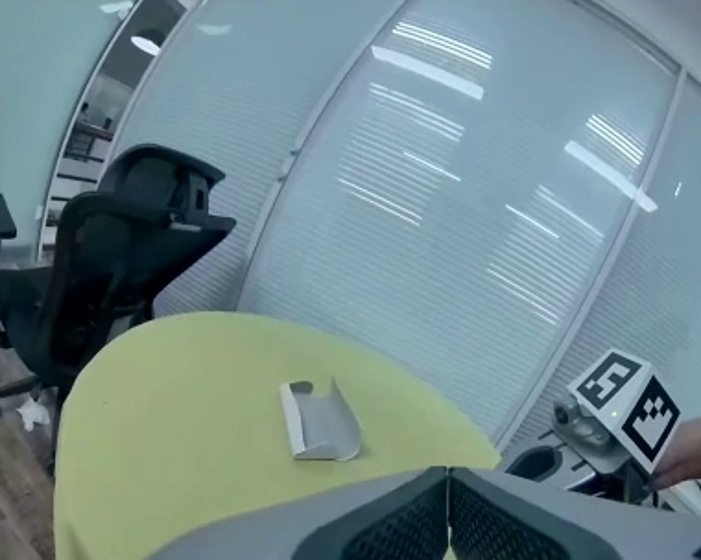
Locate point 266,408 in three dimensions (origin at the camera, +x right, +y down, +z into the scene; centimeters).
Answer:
(-14.3, 19.7, 43.0)

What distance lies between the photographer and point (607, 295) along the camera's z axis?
65.9 centimetres

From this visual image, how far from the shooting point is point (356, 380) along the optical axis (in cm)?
63.3

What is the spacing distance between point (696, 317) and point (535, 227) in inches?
31.00

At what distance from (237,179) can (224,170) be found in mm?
76

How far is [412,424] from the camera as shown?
0.526 meters

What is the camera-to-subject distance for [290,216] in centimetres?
99.4

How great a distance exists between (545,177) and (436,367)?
0.731 m

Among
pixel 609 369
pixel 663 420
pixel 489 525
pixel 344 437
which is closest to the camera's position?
pixel 489 525

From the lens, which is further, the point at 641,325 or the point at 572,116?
the point at 572,116

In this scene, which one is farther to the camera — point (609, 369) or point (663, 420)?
point (609, 369)

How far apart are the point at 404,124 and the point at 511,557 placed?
1.037 metres

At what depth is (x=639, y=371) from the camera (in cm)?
12.3

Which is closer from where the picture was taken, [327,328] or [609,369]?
[609,369]

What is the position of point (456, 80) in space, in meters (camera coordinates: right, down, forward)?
(0.308, -0.705, 0.835)

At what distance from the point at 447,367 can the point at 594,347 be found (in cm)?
52.8

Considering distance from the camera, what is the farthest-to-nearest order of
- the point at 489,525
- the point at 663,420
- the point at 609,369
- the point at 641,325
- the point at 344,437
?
the point at 641,325, the point at 344,437, the point at 609,369, the point at 663,420, the point at 489,525

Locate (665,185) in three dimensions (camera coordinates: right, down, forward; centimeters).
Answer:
(107.2, -42.6, 58.7)

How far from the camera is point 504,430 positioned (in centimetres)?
76.4

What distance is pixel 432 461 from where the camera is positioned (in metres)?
0.418

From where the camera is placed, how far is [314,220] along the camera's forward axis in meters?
0.969

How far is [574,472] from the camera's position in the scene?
128 millimetres

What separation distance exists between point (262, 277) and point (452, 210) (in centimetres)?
67.9
